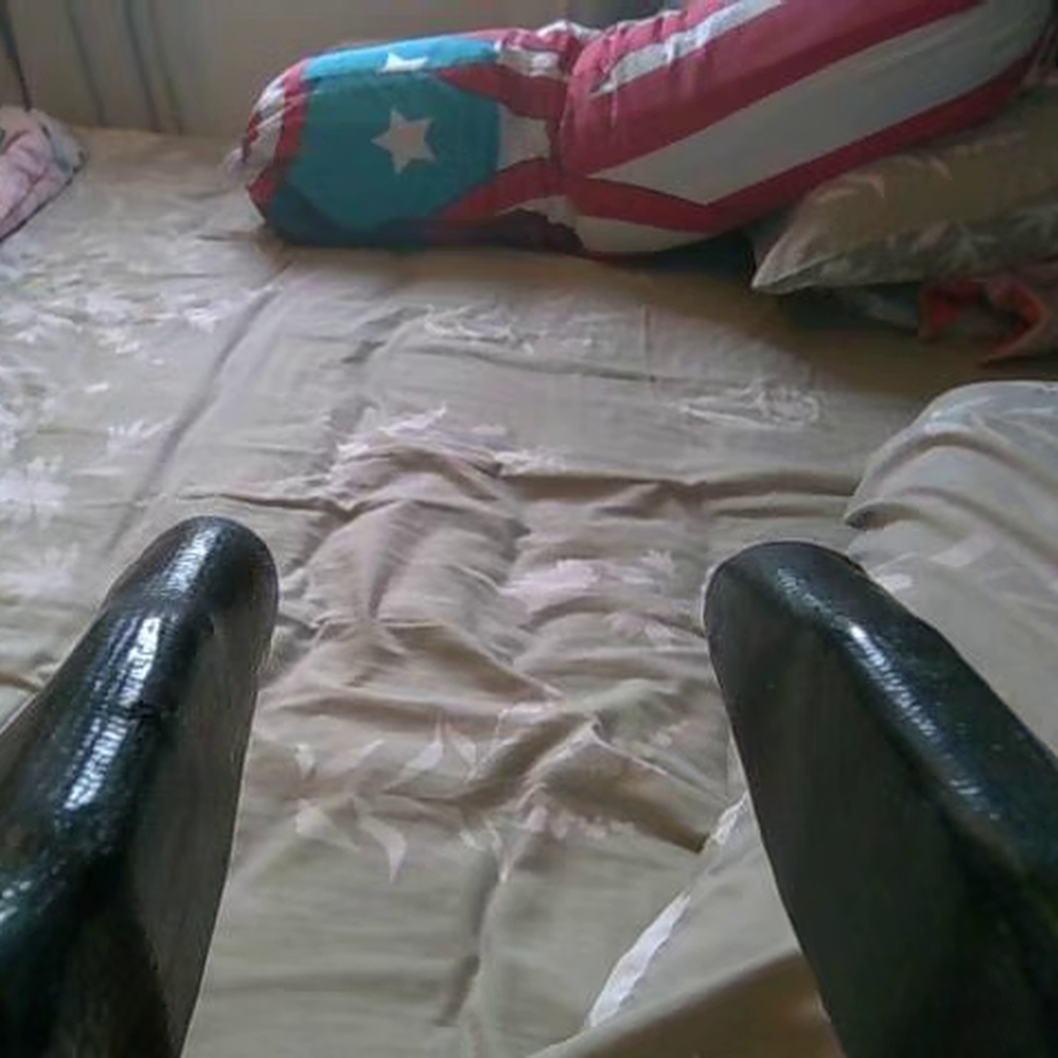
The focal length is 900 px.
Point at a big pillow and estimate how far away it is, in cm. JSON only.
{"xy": [653, 133], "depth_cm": 91.0}
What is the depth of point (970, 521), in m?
0.54
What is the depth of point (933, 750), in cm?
6.4
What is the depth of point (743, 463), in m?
0.75
